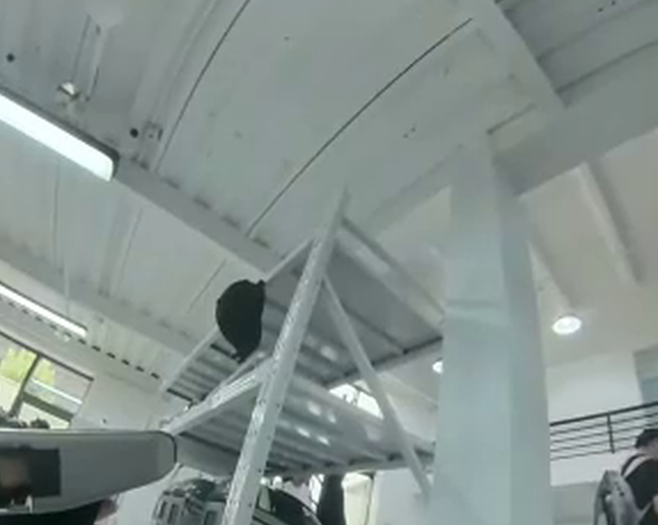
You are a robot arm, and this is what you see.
Next, the distance between pixel <519, 322> and pixel <342, 324>. Use m. A rough figure will do. about 0.5 m
Between pixel <519, 322> and pixel <459, 182>, what's closest to the camera? pixel <519, 322>
I want to know how far pixel <184, 212> is from the camera. Use m. A rough figure will do. about 2.2 m
